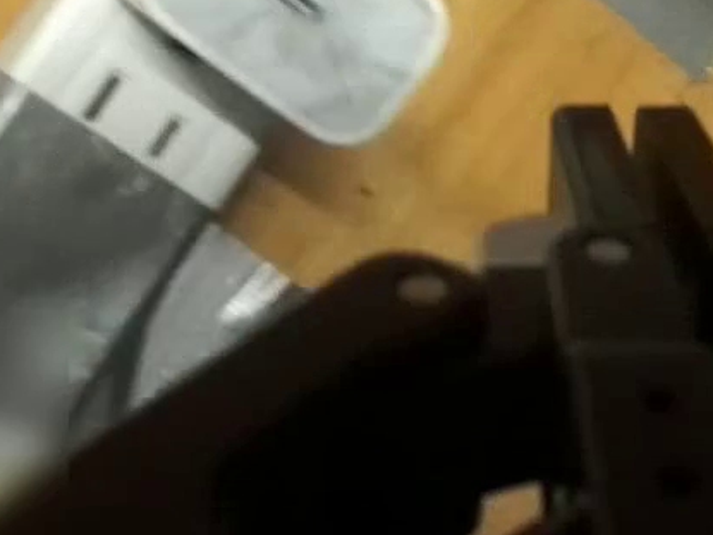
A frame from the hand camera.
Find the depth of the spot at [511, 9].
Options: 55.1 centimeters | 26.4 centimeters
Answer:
26.4 centimeters
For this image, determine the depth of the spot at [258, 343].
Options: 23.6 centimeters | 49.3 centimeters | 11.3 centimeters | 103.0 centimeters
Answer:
11.3 centimeters
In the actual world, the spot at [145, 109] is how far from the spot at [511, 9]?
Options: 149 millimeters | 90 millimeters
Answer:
90 millimeters
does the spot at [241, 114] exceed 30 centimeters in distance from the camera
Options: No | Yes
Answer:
No
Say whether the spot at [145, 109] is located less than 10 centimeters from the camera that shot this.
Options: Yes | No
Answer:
No
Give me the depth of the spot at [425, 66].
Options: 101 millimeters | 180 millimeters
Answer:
180 millimeters
